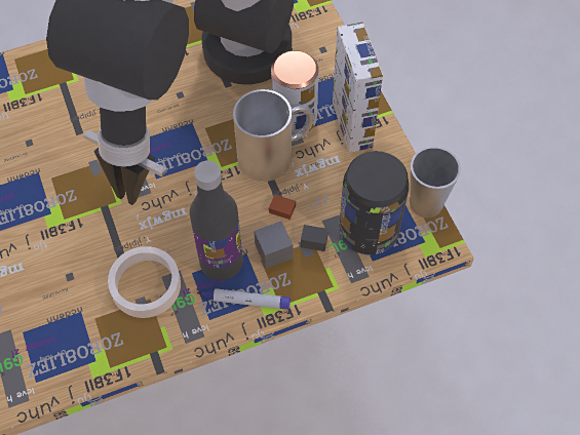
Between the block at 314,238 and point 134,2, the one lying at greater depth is the block at 314,238.
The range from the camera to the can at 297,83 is 1.23 m.
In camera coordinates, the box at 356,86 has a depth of 1.18 m.
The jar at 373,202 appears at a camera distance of 1.12 m.
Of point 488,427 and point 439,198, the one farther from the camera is point 488,427.
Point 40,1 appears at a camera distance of 2.38 m.
